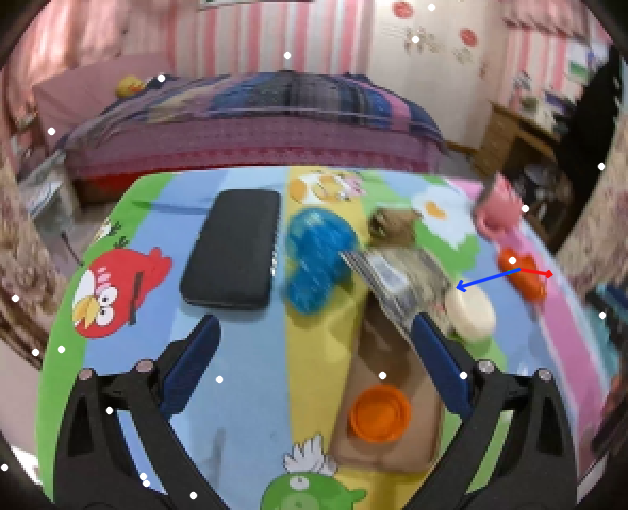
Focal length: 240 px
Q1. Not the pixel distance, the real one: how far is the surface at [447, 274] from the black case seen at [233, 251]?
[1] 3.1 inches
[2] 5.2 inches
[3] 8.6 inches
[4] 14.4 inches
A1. 3

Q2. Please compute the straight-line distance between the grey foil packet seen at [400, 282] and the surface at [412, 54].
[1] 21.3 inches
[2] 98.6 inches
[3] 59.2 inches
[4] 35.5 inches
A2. 2

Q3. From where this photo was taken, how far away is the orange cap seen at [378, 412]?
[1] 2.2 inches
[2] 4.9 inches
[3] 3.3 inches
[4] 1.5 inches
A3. 2

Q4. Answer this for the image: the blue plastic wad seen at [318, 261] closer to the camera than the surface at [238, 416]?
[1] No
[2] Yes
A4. 1

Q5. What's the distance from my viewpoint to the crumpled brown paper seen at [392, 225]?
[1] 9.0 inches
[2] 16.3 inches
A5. 1

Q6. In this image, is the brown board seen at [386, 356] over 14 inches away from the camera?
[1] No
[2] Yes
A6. 1

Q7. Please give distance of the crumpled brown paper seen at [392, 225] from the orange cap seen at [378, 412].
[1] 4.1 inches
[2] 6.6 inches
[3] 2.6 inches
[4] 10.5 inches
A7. 2

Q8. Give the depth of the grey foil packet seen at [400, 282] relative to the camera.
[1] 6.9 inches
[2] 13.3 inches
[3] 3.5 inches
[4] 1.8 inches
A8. 1

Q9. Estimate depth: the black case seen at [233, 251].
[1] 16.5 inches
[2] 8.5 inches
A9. 2

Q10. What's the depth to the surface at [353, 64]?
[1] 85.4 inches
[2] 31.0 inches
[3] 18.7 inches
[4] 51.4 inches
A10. 1

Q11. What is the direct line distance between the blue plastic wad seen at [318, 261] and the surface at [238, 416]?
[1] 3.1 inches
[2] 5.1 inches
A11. 2

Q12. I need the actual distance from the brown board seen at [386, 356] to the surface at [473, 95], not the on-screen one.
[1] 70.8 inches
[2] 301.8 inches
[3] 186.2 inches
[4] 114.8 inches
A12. 4

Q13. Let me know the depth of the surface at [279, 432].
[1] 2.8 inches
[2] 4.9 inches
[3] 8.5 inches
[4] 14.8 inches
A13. 2

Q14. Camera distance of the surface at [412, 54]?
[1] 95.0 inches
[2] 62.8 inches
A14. 2

